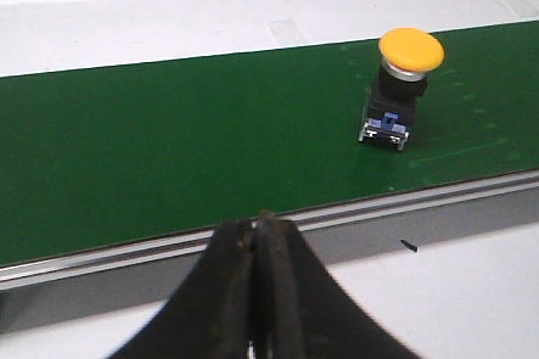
[request] From this view, does the yellow button appear wider than 8 cm?
A) No
B) Yes
[reply] A
[request] For horizontal centring in the photo, must the yellow button travel left or right?
A) right
B) left
[reply] B
